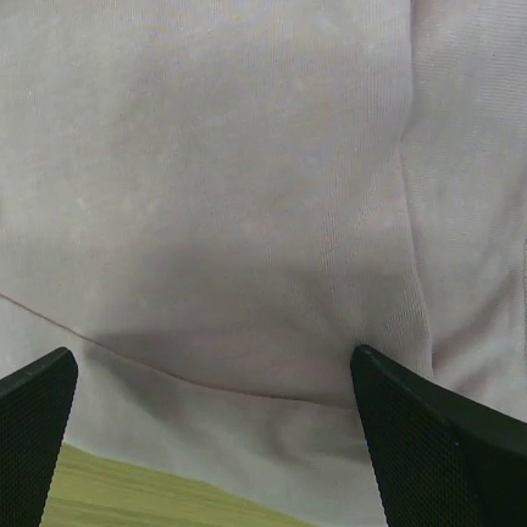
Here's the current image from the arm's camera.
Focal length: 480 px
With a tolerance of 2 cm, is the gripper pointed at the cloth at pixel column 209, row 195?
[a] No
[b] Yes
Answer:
a
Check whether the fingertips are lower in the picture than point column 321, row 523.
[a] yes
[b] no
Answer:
b
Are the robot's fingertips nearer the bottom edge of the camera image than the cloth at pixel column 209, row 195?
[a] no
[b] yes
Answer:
b
